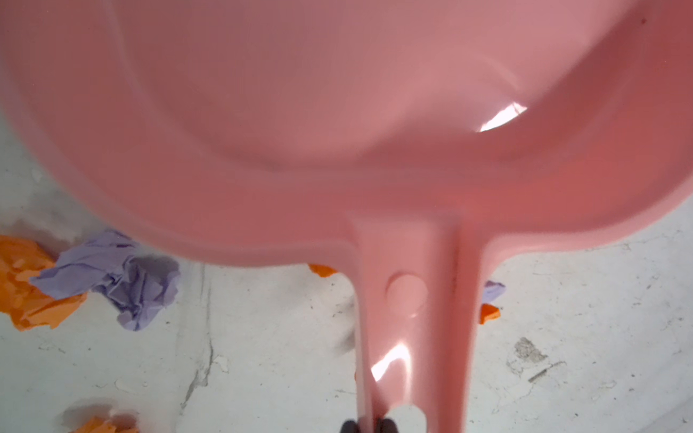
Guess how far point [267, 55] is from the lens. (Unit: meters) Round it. Estimated at 0.10 meters.
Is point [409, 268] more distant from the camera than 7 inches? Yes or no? no
